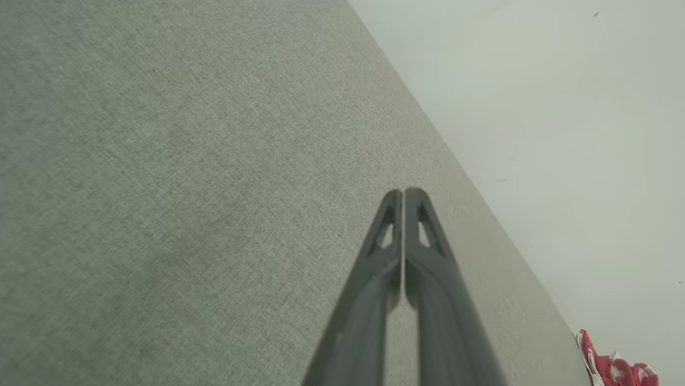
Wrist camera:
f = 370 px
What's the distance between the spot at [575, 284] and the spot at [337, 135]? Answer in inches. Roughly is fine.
28 inches.

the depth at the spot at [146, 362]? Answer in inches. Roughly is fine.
6 inches.

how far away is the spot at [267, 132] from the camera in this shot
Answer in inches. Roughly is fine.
10 inches.

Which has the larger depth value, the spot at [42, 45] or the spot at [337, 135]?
The spot at [337, 135].

